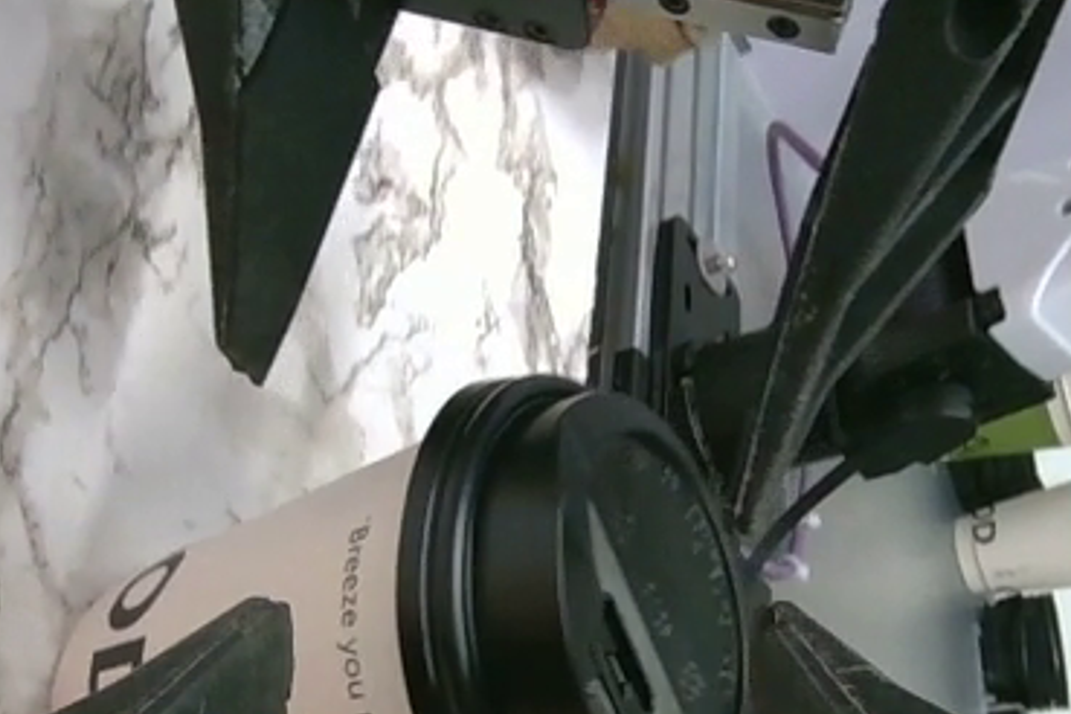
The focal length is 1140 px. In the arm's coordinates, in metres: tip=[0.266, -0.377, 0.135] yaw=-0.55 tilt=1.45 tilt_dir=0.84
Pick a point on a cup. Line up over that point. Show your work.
Cup: pixel (500, 706)
Going straight down, the gripper lands at: (414, 655)
Offset right in the image ≈ 0.013 m
Offset up in the image ≈ -0.005 m
Image right, in the arm's axes = (cos(yaw), sin(yaw)) = (cos(-0.55), sin(-0.55)) = (0.853, -0.523)
Image up, in the arm's axes = (-sin(yaw), cos(yaw)) = (0.523, 0.853)
Move = offset right × image right + offset up × image up = 0.013 × (0.853, -0.523) + (-0.005) × (0.523, 0.853) = (0.008, -0.011) m
New position = tip + move = (0.266, -0.377) + (0.008, -0.011) = (0.274, -0.388) m
Distance to move = √(0.008² + (-0.011)²) = 0.014 m
Already lined up (within 0.02 m)? 0.014 < 0.02, so yes
